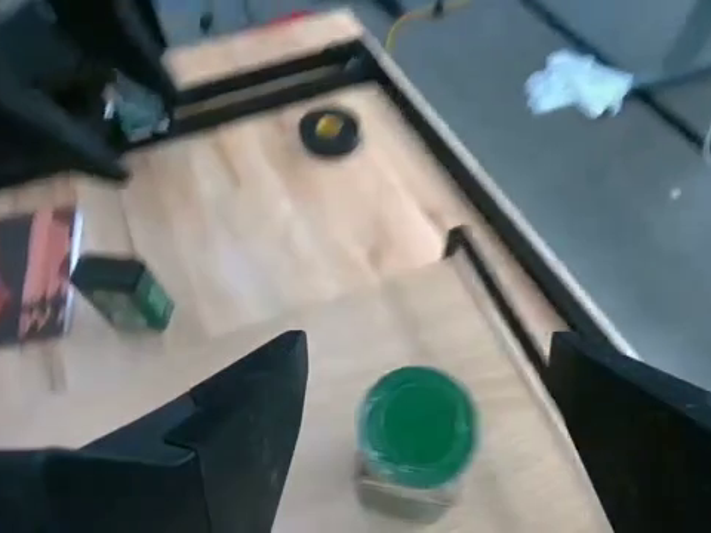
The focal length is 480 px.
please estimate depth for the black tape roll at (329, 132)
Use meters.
The depth is 0.600 meters.
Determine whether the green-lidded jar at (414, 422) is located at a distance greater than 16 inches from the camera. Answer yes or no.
No.
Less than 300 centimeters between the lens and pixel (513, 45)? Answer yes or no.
Yes.
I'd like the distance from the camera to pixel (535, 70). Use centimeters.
197.4 centimeters or so.
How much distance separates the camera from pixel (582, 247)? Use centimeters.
Depth: 147.2 centimeters.
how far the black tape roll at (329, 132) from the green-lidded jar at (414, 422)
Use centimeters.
Roughly 48.5 centimeters in a straight line.
